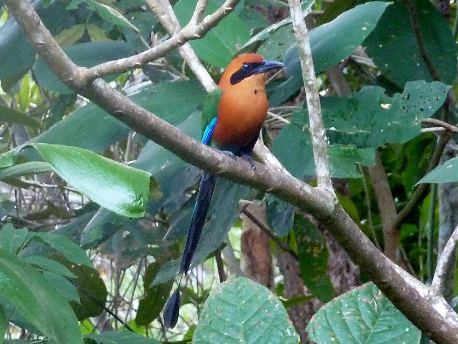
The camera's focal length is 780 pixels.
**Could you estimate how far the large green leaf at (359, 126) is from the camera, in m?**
about 1.09 metres

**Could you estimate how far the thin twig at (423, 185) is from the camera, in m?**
about 1.23 metres

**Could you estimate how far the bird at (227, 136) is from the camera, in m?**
about 1.24 metres

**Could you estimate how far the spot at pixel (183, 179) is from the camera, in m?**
about 1.16 metres

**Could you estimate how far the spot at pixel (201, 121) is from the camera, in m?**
about 1.17 metres

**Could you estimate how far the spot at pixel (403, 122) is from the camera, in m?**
about 1.06 metres

